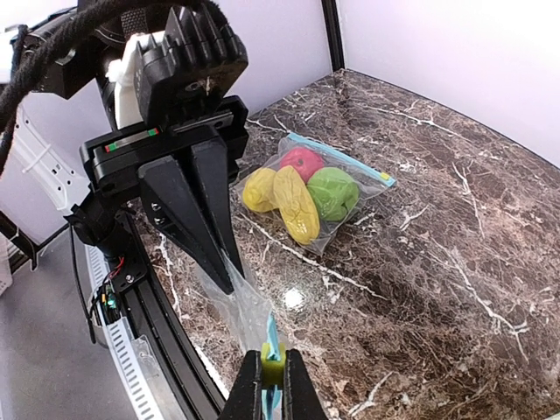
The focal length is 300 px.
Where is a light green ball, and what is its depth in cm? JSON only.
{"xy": [333, 190], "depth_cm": 41.5}
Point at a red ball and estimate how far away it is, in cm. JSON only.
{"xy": [306, 161], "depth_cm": 46.4}
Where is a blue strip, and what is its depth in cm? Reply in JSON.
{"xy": [292, 136], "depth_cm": 55.3}
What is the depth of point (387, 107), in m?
0.63
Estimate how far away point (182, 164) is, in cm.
15.7
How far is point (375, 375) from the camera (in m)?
0.30
